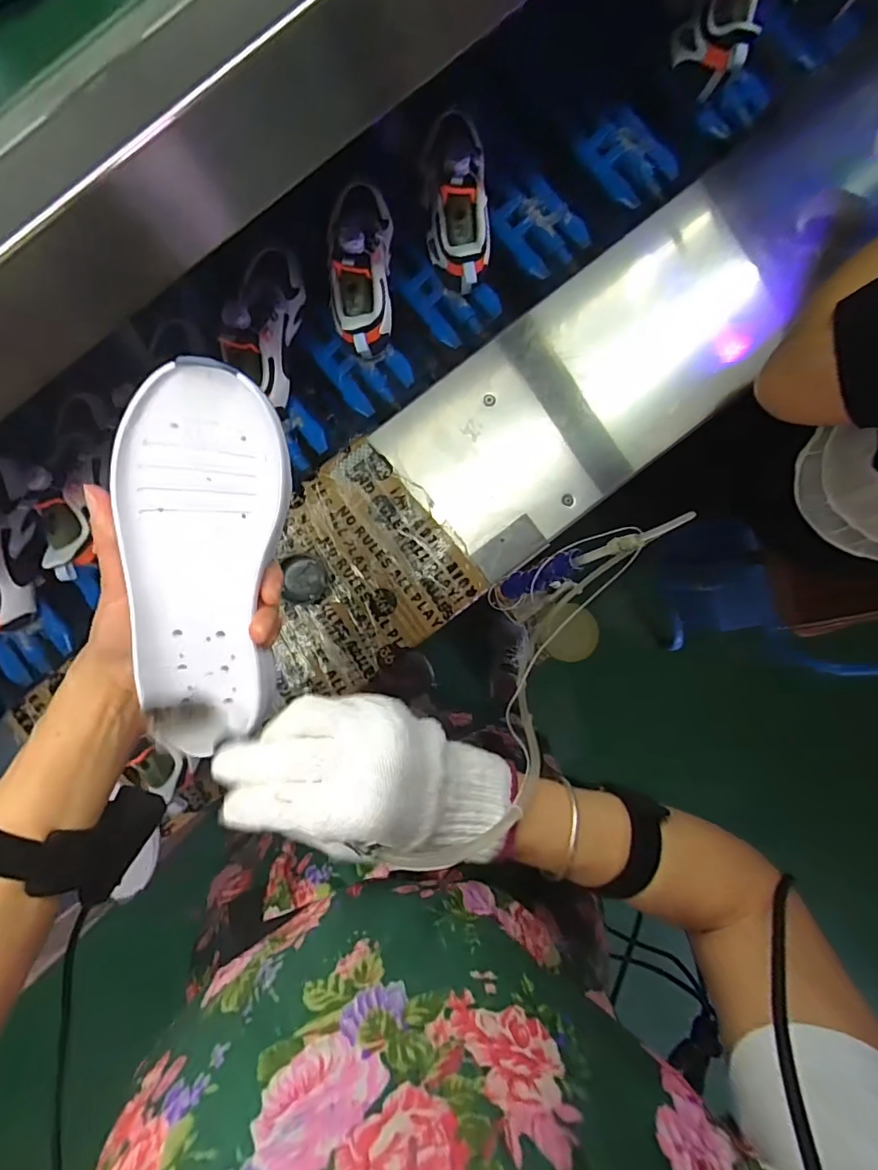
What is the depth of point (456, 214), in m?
0.553
